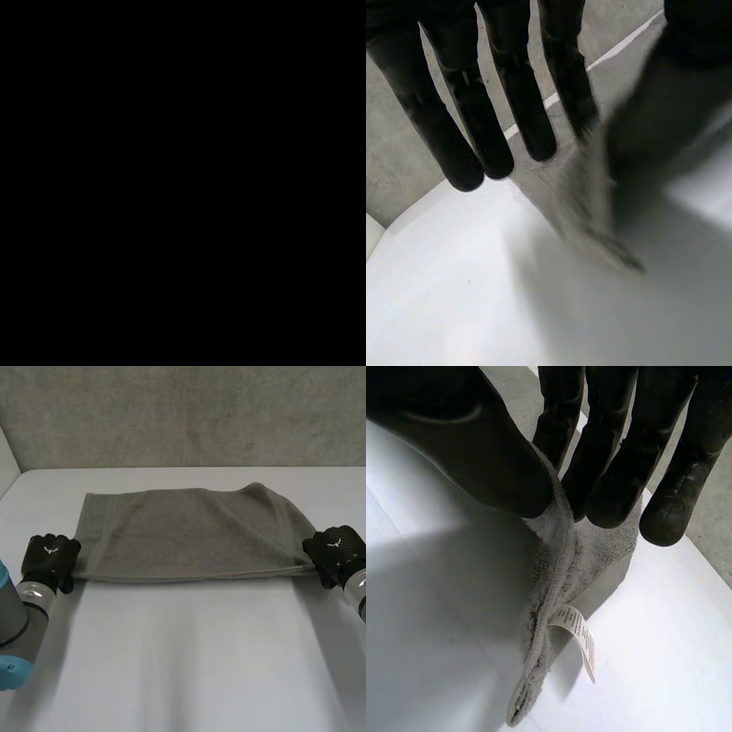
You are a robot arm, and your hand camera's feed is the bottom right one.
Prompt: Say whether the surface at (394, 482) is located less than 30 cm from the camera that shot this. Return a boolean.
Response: true

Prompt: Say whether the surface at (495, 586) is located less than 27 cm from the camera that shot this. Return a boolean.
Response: true

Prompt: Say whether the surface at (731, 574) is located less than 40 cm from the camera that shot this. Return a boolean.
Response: false

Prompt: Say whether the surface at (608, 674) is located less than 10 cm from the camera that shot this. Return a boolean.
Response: false

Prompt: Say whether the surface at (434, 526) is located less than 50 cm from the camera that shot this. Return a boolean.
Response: true

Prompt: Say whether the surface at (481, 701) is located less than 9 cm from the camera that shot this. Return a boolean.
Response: false

